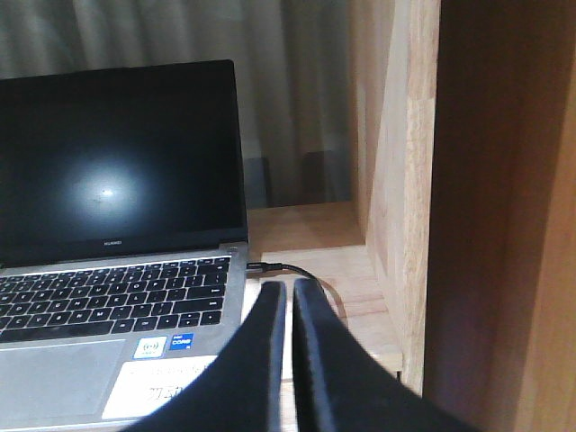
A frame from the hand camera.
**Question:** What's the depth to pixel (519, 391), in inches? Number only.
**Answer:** 17.7

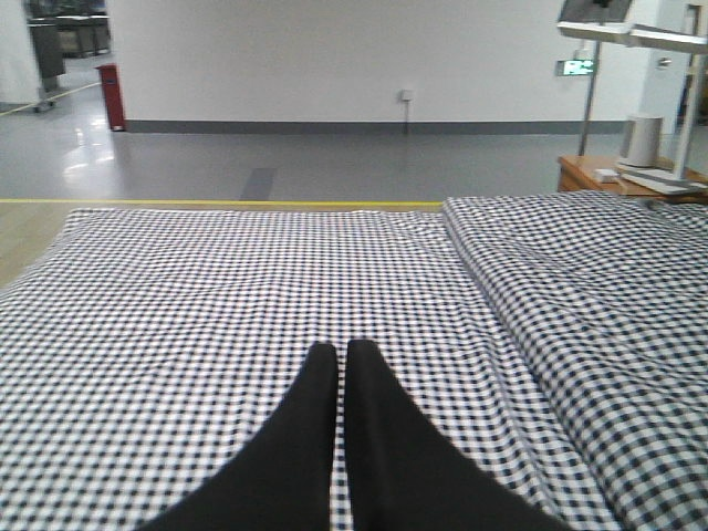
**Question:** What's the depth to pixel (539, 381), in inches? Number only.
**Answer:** 32.2

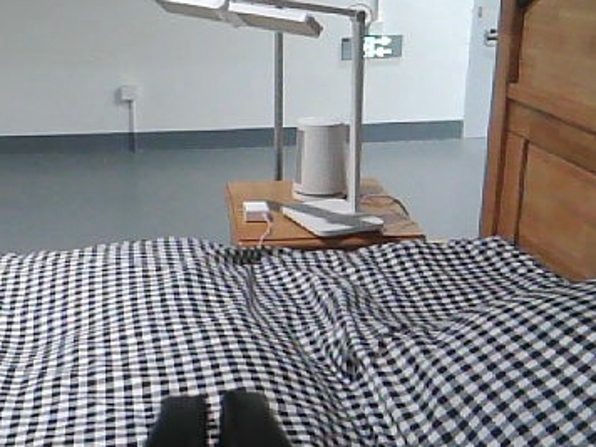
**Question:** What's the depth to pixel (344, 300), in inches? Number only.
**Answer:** 49.7

